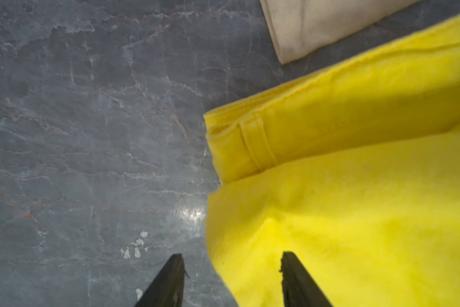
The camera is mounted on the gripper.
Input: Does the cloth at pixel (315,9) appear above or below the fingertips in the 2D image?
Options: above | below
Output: above
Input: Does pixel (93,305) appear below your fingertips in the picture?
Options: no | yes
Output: yes
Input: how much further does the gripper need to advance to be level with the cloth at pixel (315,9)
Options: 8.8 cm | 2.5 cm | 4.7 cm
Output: 8.8 cm
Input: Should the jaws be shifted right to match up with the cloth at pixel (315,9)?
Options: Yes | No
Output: Yes
